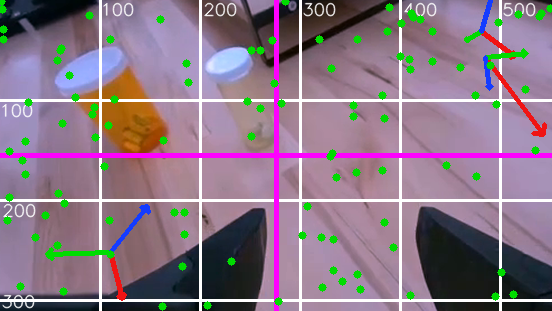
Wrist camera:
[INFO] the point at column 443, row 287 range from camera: 0.084 m
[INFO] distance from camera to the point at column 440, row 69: 0.248 m
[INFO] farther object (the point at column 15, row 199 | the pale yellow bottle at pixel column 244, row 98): The point at column 15, row 199
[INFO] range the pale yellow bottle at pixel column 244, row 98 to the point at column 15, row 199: 0.196 m
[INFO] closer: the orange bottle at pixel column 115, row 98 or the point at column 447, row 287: The point at column 447, row 287
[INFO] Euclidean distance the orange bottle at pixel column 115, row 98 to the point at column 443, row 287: 0.224 m
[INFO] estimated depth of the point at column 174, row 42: 0.403 m
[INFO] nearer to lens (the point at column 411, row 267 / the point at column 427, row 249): The point at column 427, row 249
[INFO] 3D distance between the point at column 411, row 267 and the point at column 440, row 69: 0.153 m
